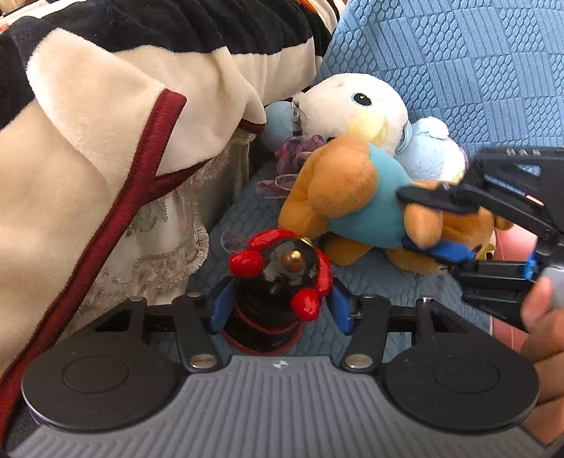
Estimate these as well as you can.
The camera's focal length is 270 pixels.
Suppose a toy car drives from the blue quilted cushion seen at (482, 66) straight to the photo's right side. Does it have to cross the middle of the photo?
no

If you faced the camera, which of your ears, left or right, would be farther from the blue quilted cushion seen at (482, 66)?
right

